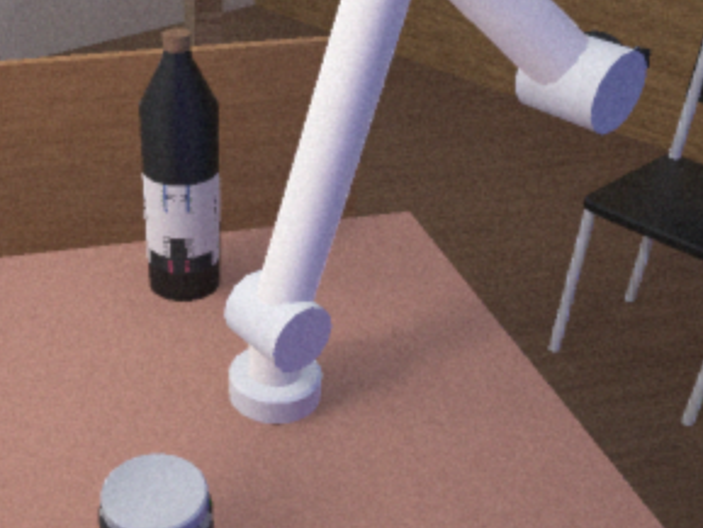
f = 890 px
Operator: Give me the range from the camera to the surface at <215, 135>. No need to be exact. Spell it out.
Robot: Ninety-seven centimetres
Operator: In this image, which is closer: the surface at <164, 514> or the surface at <268, 324>?
Robot: The surface at <164, 514>
Operator: How far does the surface at <200, 517> lie from the point of view of this shot? No need to be exact. Spell it out.
Robot: Sixty centimetres
